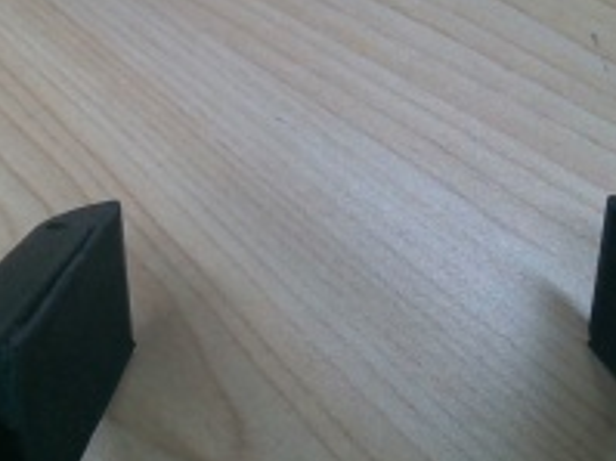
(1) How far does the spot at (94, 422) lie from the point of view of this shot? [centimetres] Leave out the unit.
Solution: 7.9
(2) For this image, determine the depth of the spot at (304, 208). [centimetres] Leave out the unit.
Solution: 11.7
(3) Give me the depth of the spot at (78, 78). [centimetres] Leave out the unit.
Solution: 12.8
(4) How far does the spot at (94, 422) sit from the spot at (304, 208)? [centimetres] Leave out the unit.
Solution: 5.2
